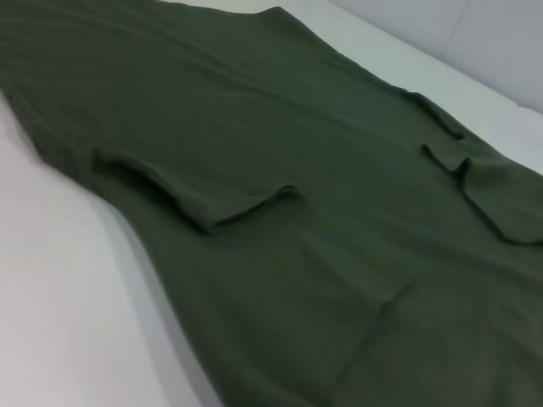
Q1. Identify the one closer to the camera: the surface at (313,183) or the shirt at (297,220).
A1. The shirt at (297,220).

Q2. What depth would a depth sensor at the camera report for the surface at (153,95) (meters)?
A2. 0.45 m.

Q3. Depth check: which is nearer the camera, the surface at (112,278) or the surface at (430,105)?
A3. The surface at (112,278).

